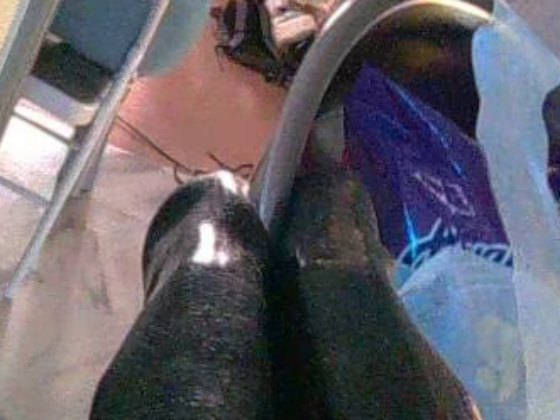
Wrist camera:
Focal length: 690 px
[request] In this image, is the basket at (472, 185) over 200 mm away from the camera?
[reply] no
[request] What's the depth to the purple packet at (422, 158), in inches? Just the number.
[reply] 5
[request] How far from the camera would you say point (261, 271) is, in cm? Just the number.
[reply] 8
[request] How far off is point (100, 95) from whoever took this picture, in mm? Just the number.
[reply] 1055
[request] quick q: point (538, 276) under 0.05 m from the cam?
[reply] no
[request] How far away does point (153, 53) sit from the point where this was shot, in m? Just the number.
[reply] 1.07
